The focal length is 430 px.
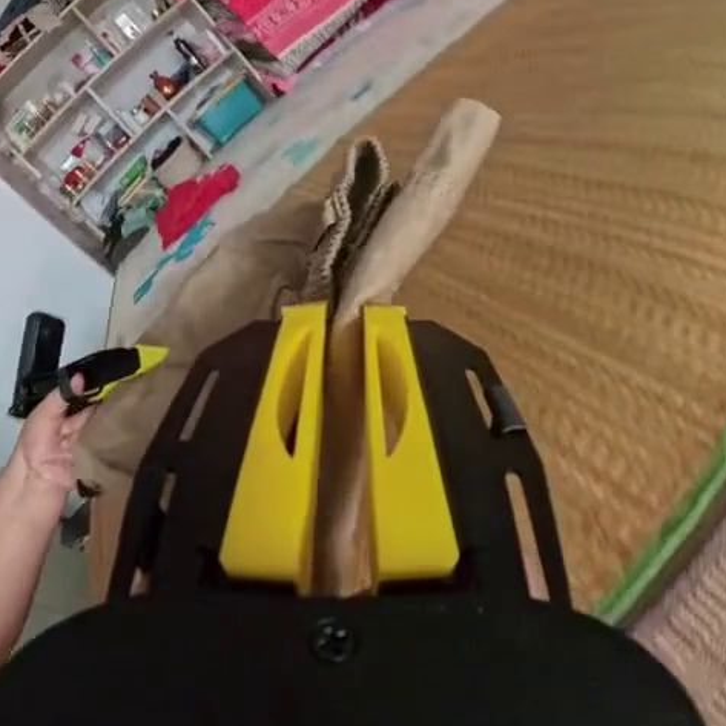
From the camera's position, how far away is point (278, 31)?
2.589m

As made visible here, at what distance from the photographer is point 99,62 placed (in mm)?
2800

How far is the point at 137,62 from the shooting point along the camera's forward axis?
2901 millimetres

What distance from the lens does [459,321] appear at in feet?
2.089

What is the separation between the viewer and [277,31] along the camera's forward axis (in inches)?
101.84

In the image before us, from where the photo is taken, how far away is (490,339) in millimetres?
582

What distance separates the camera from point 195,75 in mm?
3036

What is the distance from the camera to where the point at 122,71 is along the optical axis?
290.2cm

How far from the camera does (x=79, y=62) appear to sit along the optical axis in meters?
2.767
